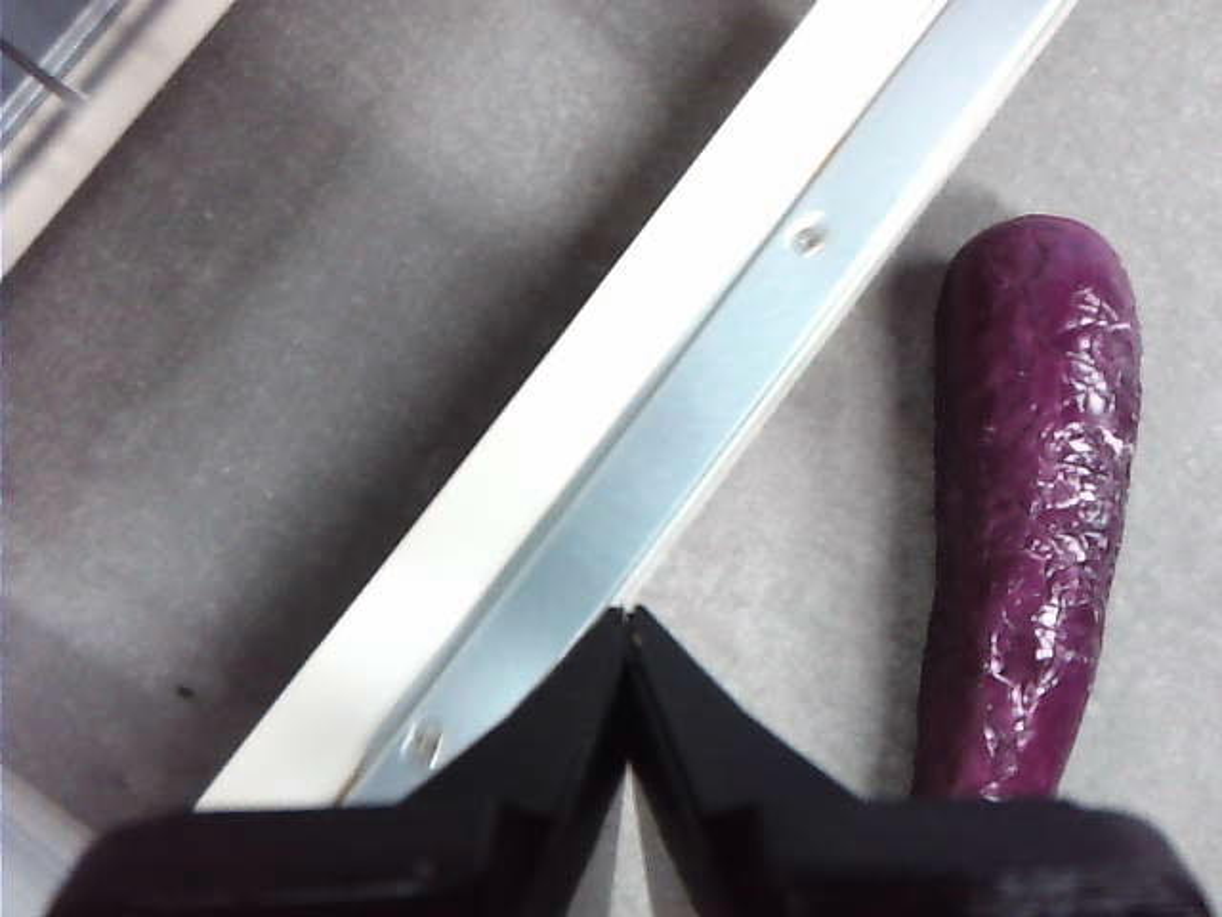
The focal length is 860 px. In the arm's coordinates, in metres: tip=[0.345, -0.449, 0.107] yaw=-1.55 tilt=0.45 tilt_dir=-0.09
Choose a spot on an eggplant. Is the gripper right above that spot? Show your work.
Eggplant: pixel (1032, 497)
Where the gripper would land: (610, 610)
Gap right in the image ≈ 0.092 m
Gap up in the image ≈ 0.027 m
Image right, in the arm's axes = (cos(yaw), sin(yaw)) = (cos(-1.55), sin(-1.55)) = (0.021, -1.000)
Image up, in the arm's axes = (-sin(yaw), cos(yaw)) = (1.000, 0.021)
Move = gap right × image right + gap up × image up = 0.092 × (0.021, -1.000) + 0.027 × (1.000, 0.021) = (0.029, -0.091) m
New position = tip + move = (0.345, -0.449) + (0.029, -0.091) = (0.374, -0.540) m
Length of the move = √(0.029² + (-0.091)²) = 0.096 m
Lined up (within 0.02 m)? 0.096 ≥ 0.02, so no
